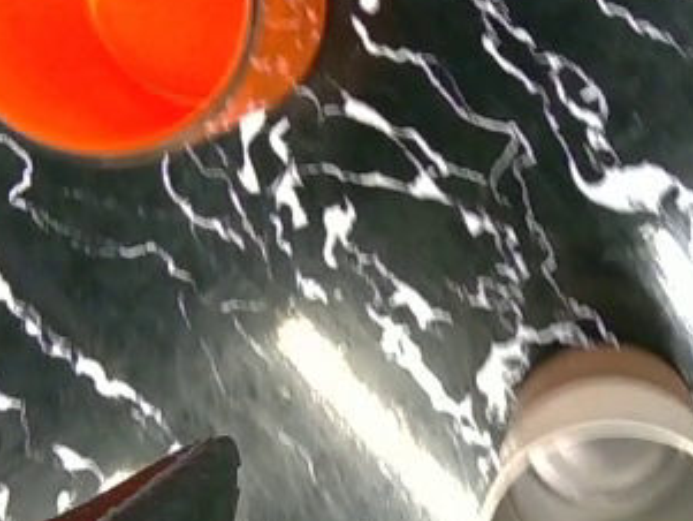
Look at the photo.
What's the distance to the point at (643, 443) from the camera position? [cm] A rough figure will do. 32 cm
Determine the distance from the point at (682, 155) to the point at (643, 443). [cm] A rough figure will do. 11 cm
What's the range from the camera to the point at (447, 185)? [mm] 312 mm
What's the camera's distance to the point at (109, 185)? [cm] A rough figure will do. 34 cm
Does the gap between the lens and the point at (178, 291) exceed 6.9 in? Yes
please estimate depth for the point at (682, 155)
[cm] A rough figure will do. 29 cm
